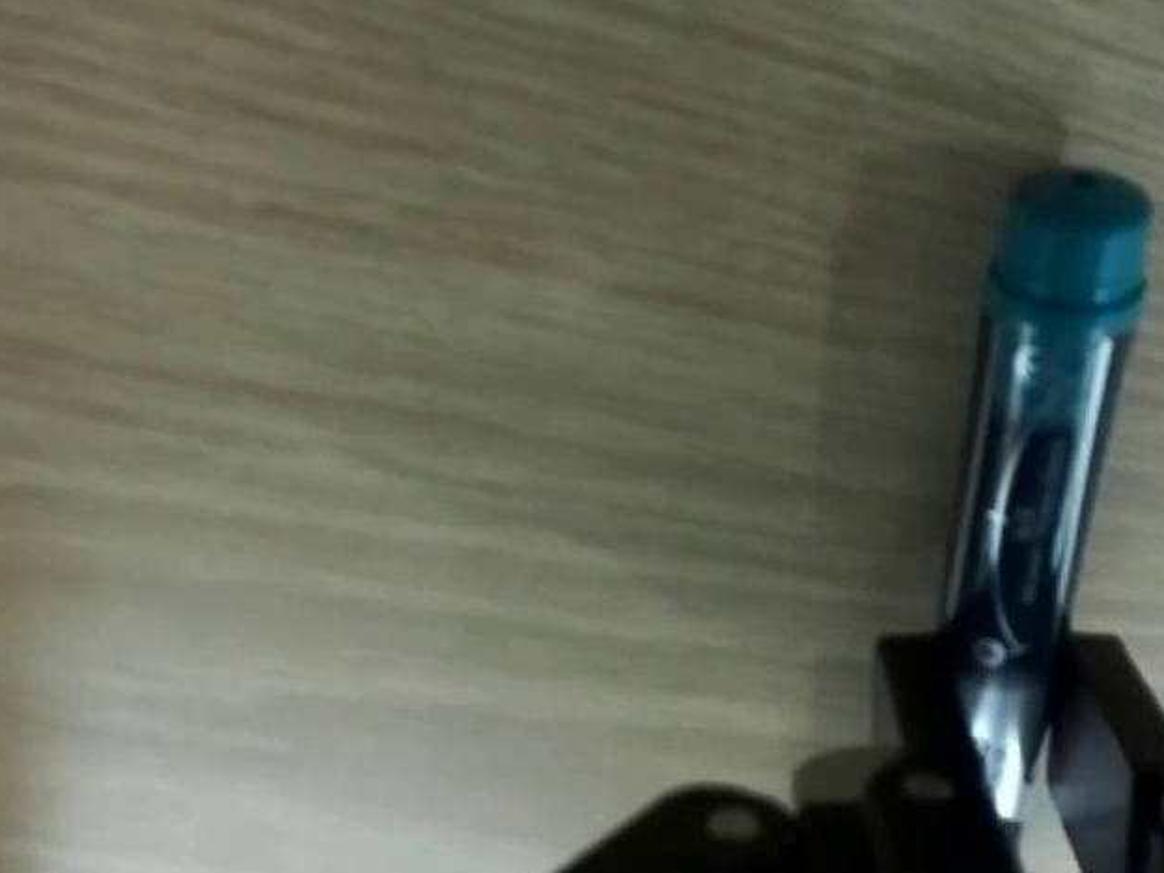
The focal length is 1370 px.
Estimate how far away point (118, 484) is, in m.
0.147
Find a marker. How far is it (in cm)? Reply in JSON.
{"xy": [1064, 277], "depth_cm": 12.8}
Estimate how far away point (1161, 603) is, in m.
0.175
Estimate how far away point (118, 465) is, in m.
0.145
